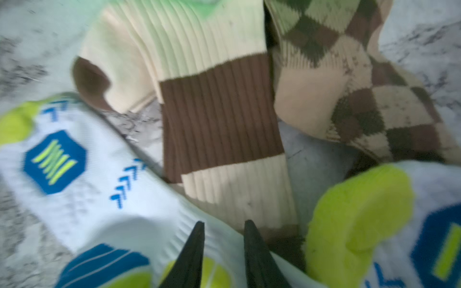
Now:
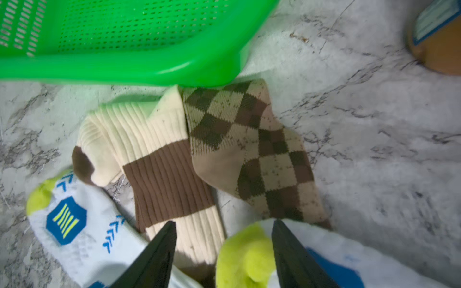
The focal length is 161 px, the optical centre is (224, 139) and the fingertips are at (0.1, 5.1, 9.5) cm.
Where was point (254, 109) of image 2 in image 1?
[371, 21]
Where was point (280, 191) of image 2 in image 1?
[410, 129]
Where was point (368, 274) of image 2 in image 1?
out of view
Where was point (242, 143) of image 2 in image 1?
[349, 65]
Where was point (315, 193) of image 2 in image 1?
[454, 138]
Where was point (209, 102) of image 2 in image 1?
[307, 1]
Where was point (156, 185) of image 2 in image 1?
[204, 117]
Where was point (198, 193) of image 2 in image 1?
[264, 134]
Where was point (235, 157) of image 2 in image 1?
[335, 83]
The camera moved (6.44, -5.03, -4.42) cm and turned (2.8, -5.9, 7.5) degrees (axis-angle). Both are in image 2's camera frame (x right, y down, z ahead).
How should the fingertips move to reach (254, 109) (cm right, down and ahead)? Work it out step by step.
Same point in image 1: (371, 21)
Lens distortion: small
With the camera's turn undone = (371, 21) rotated by (-2.8, 5.9, -7.5) degrees = (380, 2)
Disparity in x = 380 − 254 = 126 px
Pixels from centre = 380 − 224 = 156 px
Depth = (focal length × move right − pixels from centre × move ahead) ÷ disparity = (161 × 6.44 − 156 × (-4.42)) ÷ 126 = (1036.84 − (-689.52)) ÷ 126 = 1726.36 ÷ 126 = 13.7 cm
Right of the camera ≈ 2.5 cm
Down from the camera ≈ -2.4 cm
From the fingertips = (right, down, depth) − fingertips = (2.5, -2.4, 13.7) − (0.1, 5.1, 9.5) = (2.4, -7.5, 4.2) cm
Between the fingers? no
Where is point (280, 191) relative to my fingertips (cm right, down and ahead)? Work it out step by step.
Same point in image 1: (410, 129)
Lens distortion: small
With the camera's turn undone = (410, 129) rotated by (-2.8, 5.9, -7.5) degrees = (450, 107)
Disparity in x = 450 − 280 = 170 px
Pixels from centre = 450 − 224 = 226 px
Depth = (focal length × move right − pixels from centre × move ahead) ÷ disparity = (161 × 6.44 − 226 × (-4.42)) ÷ 170 = (1036.84 − (-998.92)) ÷ 170 = 2035.76 ÷ 170 = 12.0 cm
Right of the camera ≈ 4.2 cm
Down from the camera ≈ 3.6 cm
From the fingertips = (right, down, depth) − fingertips = (4.2, 3.6, 12.0) − (0.1, 5.1, 9.5) = (4.1, -1.5, 2.5) cm
Between the fingers? no
